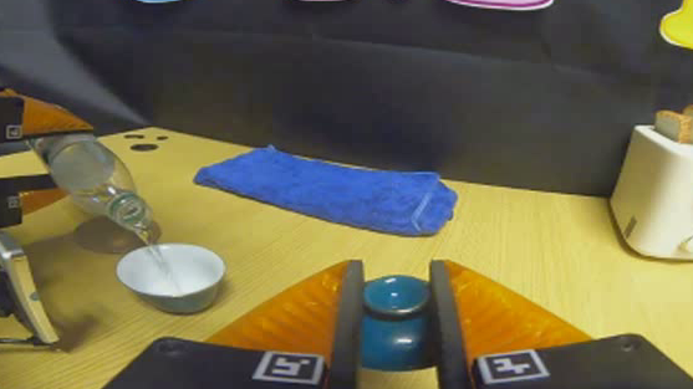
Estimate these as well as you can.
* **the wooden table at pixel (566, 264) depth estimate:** 33.3 cm.
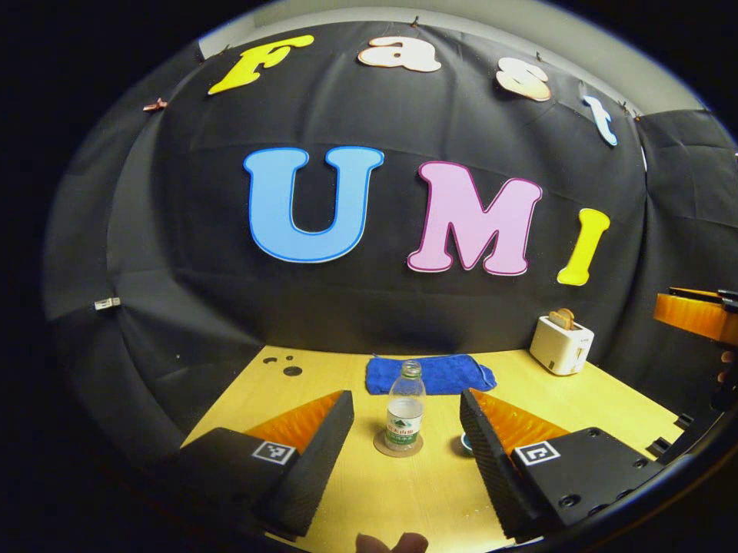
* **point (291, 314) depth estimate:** 64.6 cm.
